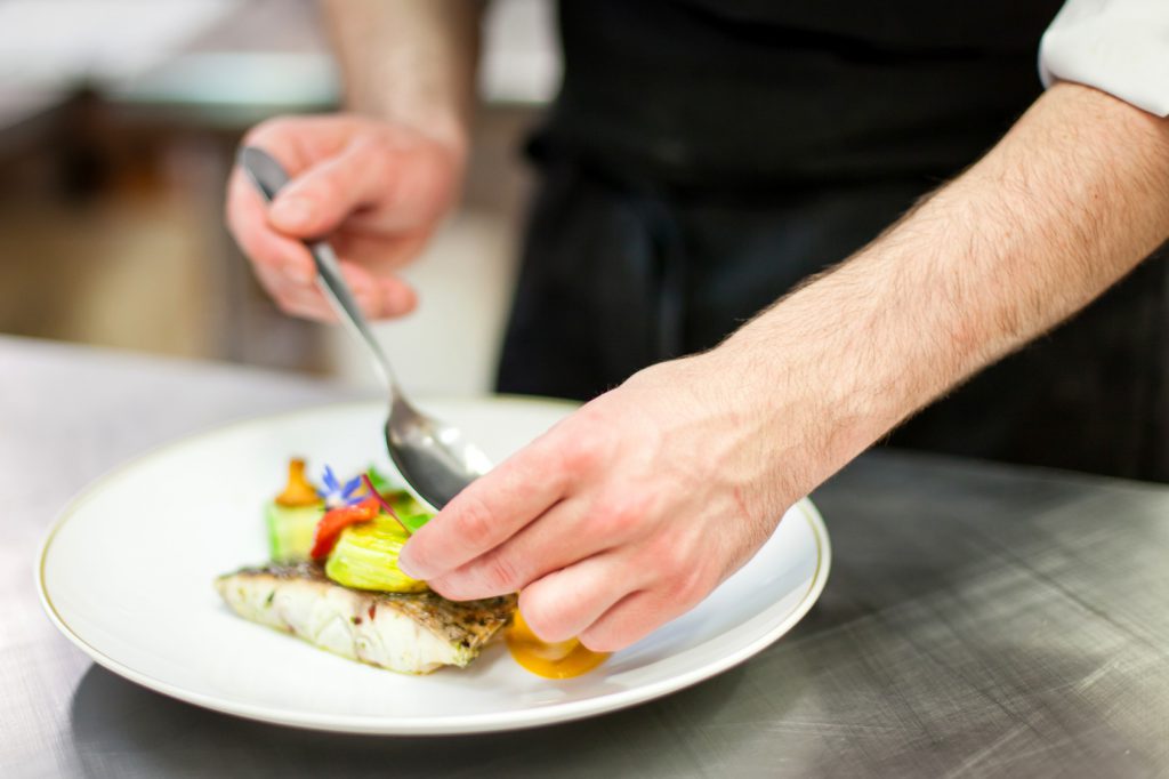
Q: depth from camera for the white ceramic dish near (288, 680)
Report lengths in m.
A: 0.637 meters
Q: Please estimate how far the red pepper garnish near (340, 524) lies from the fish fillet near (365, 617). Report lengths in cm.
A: 5.2 centimeters
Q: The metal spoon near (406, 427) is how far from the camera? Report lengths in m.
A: 0.733 meters
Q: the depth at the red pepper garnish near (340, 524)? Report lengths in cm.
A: 68.7 centimeters
